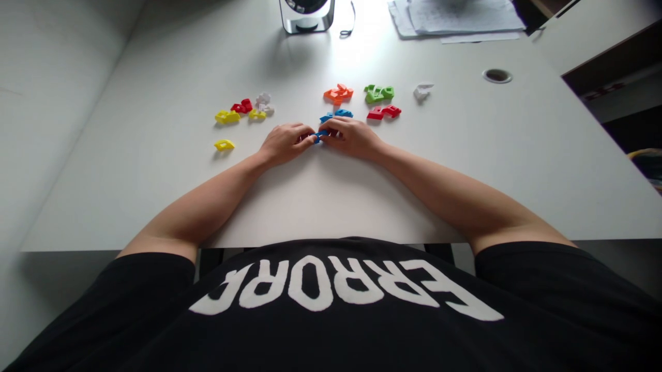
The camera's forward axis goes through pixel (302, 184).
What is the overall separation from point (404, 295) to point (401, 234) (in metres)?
0.14

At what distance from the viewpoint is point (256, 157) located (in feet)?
0.98

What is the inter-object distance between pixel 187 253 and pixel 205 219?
2.70 inches

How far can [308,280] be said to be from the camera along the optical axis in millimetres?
206

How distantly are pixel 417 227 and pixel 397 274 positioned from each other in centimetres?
12.3

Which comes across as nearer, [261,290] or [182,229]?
[261,290]

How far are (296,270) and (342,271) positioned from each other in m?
0.06

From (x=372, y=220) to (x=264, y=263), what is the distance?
20.6cm

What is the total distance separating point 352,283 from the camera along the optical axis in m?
0.18

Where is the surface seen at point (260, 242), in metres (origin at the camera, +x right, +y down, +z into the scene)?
(-0.076, 0.139, 0.292)

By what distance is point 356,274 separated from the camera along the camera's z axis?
0.21m

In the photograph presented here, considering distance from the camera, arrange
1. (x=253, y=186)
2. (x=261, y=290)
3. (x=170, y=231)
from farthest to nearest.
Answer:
(x=253, y=186), (x=170, y=231), (x=261, y=290)

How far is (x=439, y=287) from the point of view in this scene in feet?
0.63

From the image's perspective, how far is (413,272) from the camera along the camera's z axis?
22.2cm

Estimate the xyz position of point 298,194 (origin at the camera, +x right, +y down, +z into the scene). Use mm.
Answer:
(-8, 24, 313)

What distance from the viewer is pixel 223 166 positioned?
1.188 ft

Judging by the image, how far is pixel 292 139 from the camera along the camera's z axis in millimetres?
304

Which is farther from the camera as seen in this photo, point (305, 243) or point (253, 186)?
point (253, 186)

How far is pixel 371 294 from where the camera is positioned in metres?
0.16

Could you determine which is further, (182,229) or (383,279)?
(182,229)

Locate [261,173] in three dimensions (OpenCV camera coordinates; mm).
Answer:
(-81, -31, 320)

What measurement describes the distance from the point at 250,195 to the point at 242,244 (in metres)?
0.12

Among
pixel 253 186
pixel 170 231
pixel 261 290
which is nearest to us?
pixel 261 290
